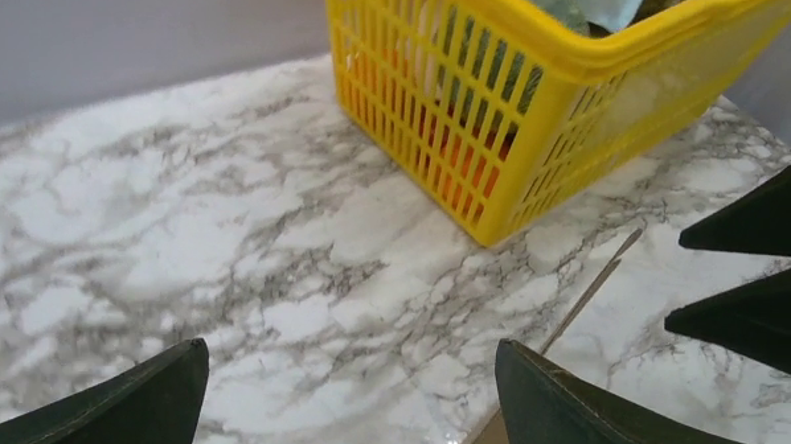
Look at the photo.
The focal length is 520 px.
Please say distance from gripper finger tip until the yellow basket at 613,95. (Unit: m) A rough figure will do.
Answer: It measures 0.33 m.
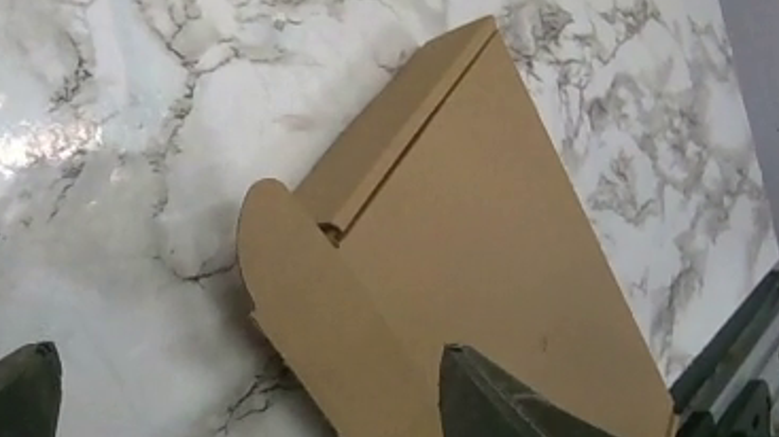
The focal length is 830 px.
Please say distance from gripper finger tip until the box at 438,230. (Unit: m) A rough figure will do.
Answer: It measures 0.12 m.
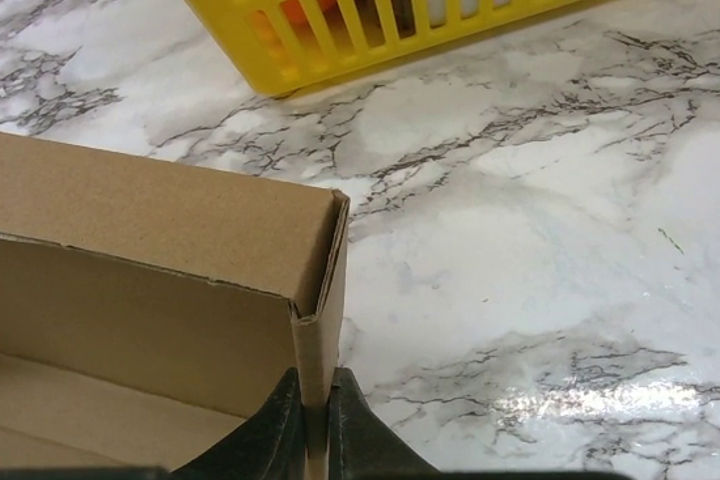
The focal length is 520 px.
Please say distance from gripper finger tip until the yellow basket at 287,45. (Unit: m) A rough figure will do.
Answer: It measures 0.16 m.
